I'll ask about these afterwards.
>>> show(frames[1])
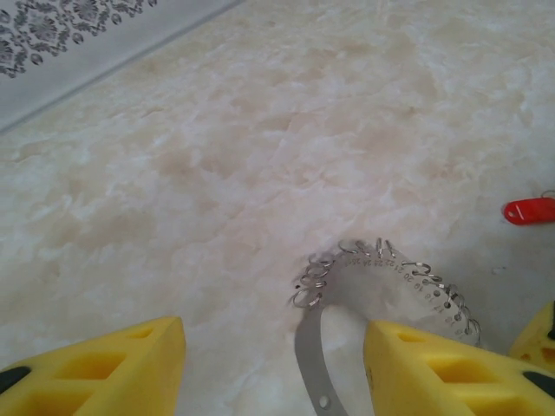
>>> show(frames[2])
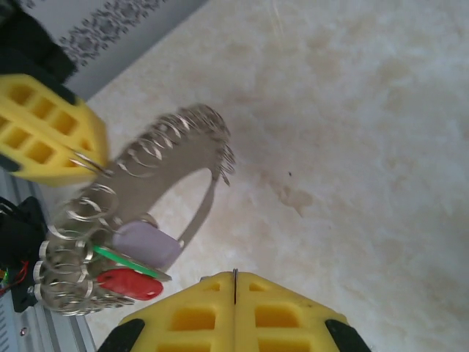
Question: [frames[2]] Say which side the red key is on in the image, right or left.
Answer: left

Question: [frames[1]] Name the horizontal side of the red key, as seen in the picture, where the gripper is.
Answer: left

